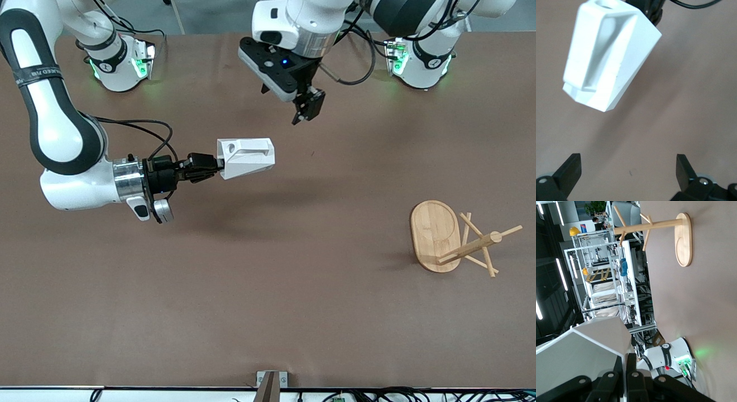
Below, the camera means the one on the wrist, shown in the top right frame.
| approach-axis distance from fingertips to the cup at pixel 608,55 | 5.0 cm |
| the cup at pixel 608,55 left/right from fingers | left: 2.8 cm |
